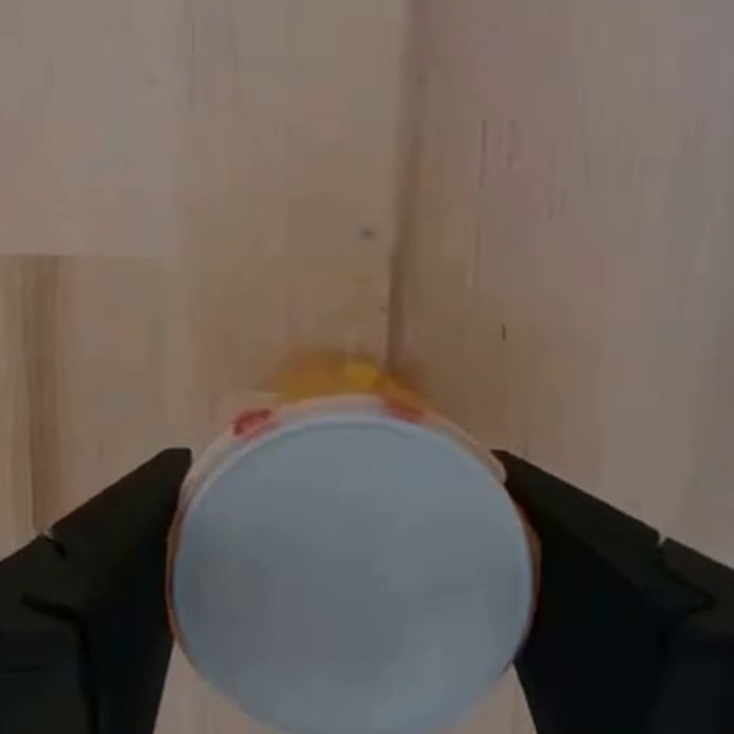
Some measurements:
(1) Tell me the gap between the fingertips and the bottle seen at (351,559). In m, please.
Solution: The bottle seen at (351,559) is 0.028 m away.
